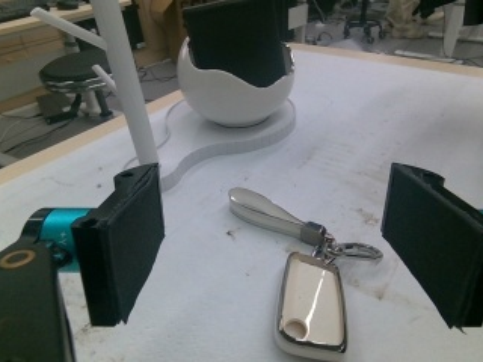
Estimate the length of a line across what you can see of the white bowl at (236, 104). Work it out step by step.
Real span ≈ 12.2 cm
Opposite edges: (179, 80), (290, 88)
Apparent span = sqrt((290 - 179)^2 + (88 - 80)^2) = 111 px
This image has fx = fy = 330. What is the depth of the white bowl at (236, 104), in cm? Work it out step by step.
Distance from the camera = focal length * real span / apparent span = 330 * 12.2 / 111 = 36.3 cm
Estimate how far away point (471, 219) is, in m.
0.07
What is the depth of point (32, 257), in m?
0.07
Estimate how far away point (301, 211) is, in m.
0.28
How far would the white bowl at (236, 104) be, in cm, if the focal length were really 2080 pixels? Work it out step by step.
Distance from the camera = focal length * real span / apparent span = 2080 * 12.2 / 111 = 228.6 cm
